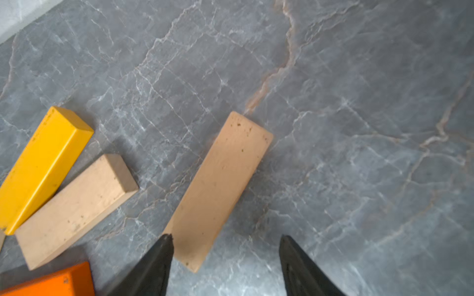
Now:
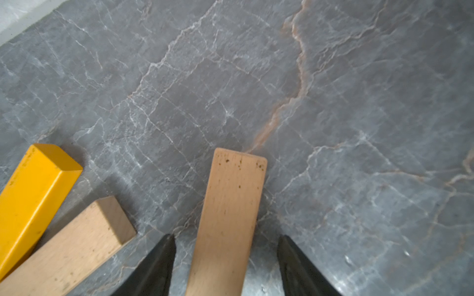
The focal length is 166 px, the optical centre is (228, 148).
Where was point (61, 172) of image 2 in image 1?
[75, 130]
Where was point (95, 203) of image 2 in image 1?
[103, 156]
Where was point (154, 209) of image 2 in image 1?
[155, 167]
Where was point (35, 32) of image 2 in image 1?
[56, 13]
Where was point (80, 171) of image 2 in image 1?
[91, 133]
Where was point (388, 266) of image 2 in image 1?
[364, 219]
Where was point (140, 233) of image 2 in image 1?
[142, 188]
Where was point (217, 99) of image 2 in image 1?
[213, 69]
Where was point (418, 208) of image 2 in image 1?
[393, 167]
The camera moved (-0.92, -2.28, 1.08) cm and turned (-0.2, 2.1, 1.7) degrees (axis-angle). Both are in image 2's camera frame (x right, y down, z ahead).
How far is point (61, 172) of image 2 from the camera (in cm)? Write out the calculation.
Match in image 1: (75, 130)
Lens distortion: small
Corrected for the turn = (75, 130) rotated by (0.2, -2.1, -1.7) degrees = (63, 134)
Shift in y = 134 − 172 = -38 px
Pixels from centre = 134 − 148 = -14 px
Depth = (focal length × move down − pixels from centre × move ahead) ÷ shift = (166 × (-2.28) − (-14) × 1.08) ÷ (-38) = (-378.48 − (-15.12)) ÷ (-38) = -363.36 ÷ (-38) = 9.6 cm
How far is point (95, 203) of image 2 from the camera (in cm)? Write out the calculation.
Match in image 1: (103, 156)
Lens distortion: small
Corrected for the turn = (103, 156) rotated by (0.2, -2.1, -1.7) degrees = (94, 160)
Shift in y = 160 − 203 = -43 px
Pixels from centre = 160 − 148 = 12 px
Depth = (focal length × move down − pixels from centre × move ahead) ÷ shift = (166 × (-2.28) − 12 × 1.08) ÷ (-43) = (-378.48 − 12.96) ÷ (-43) = -391.44 ÷ (-43) = 9.1 cm
